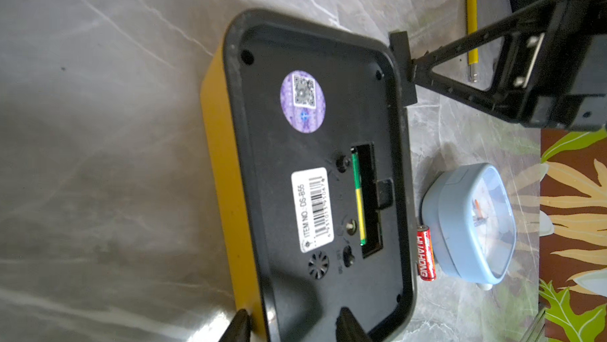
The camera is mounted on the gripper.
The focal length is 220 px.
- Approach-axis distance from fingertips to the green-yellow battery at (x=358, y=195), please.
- 4.0 centimeters
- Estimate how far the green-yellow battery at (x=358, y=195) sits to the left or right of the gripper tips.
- right by 3.3 centimeters
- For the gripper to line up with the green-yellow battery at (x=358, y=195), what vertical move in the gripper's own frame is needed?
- up by 3.6 centimeters
